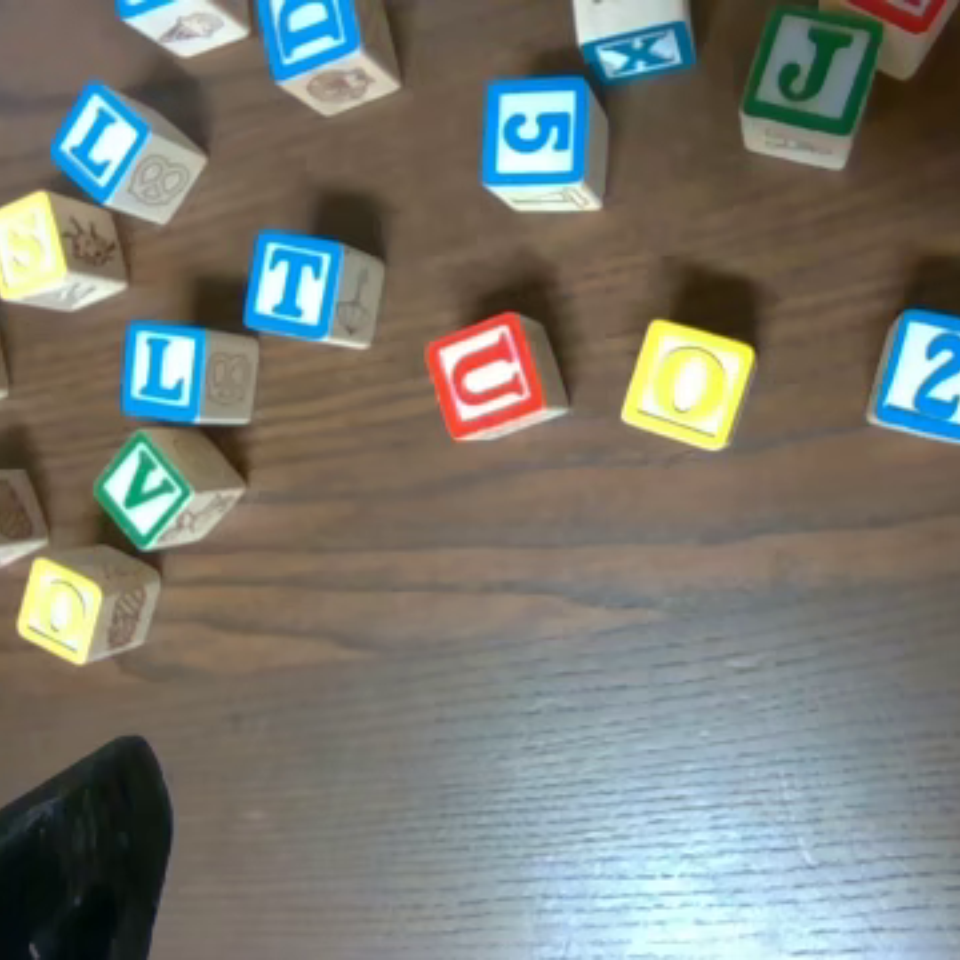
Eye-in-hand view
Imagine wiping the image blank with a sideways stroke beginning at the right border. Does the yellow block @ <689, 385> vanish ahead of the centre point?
Yes

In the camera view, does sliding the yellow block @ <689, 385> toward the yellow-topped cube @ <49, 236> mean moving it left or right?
Left

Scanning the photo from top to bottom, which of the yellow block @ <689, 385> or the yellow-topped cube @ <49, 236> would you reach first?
The yellow-topped cube

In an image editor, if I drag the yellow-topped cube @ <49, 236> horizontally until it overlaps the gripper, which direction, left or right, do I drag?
Right

